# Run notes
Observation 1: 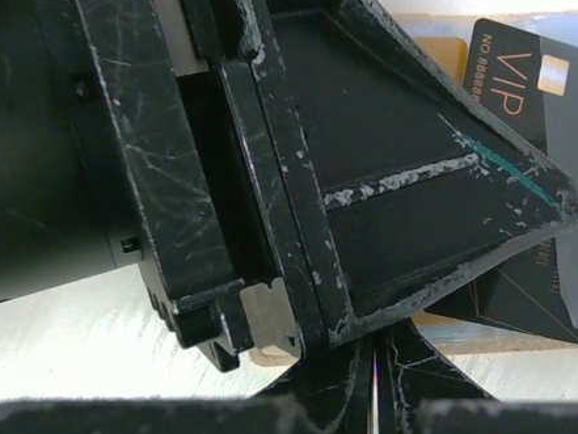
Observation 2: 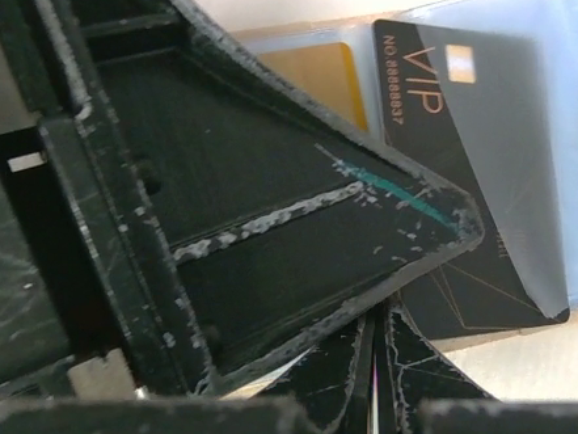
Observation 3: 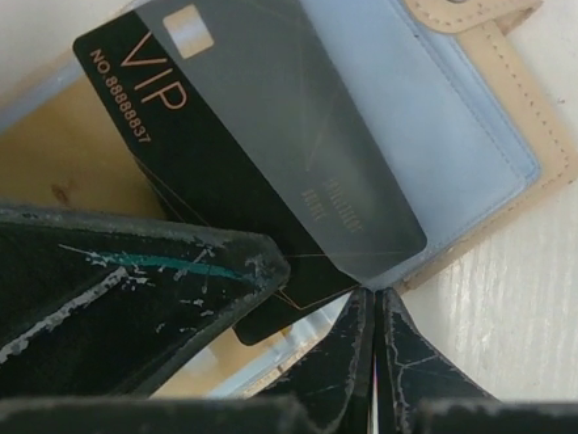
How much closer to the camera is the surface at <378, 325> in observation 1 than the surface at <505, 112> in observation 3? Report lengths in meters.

0.040

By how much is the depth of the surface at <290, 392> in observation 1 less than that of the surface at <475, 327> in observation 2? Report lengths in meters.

0.066

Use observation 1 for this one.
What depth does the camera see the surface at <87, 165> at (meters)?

0.095

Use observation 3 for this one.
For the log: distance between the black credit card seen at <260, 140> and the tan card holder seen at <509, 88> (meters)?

0.065

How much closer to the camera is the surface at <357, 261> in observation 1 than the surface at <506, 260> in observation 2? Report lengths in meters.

0.042

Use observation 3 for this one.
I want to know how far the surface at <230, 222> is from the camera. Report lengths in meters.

0.145

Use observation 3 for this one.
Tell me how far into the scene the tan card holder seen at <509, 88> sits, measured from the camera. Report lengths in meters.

0.141

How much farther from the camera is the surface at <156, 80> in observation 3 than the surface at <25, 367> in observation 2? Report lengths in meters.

0.066

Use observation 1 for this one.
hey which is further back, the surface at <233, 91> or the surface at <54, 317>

surface at <54, 317>

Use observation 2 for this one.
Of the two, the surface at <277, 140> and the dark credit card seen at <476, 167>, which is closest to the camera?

surface at <277, 140>

